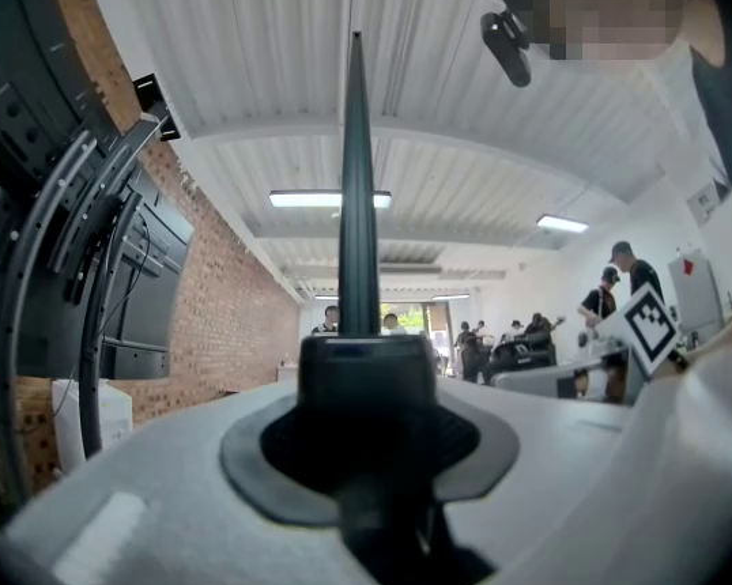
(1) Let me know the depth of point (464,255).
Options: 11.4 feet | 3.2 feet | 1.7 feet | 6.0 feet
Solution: 11.4 feet
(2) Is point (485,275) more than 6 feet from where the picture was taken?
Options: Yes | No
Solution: Yes
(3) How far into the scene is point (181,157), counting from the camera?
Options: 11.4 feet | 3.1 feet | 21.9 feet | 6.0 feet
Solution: 3.1 feet
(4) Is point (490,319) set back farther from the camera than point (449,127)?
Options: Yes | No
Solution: Yes
